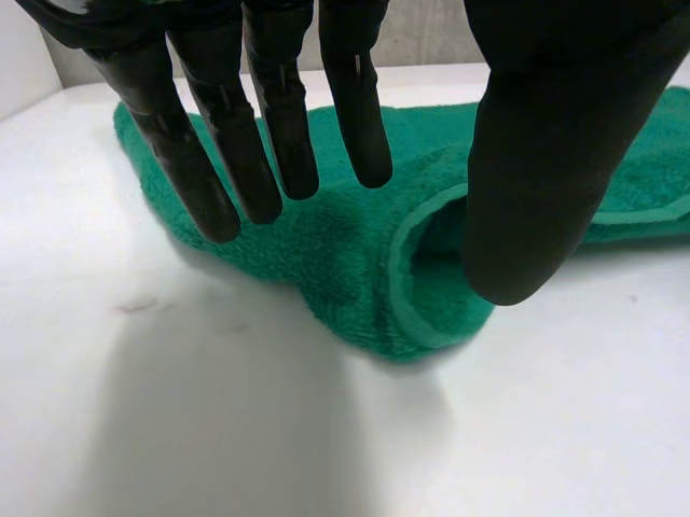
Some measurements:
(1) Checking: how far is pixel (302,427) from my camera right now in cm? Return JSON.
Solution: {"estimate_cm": 15.3}
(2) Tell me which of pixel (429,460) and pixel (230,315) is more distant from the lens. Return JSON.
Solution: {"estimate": "pixel (230,315)"}
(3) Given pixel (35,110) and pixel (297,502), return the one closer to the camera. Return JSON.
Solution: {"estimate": "pixel (297,502)"}
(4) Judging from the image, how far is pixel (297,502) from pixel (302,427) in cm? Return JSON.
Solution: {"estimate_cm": 2.6}
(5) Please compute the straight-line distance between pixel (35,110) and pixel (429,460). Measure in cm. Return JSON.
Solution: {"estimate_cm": 62.3}
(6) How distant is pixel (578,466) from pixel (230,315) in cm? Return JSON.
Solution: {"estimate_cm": 15.0}
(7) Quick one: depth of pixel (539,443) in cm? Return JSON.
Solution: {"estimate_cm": 15.0}
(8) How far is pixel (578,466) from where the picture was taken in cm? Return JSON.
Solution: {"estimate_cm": 14.4}
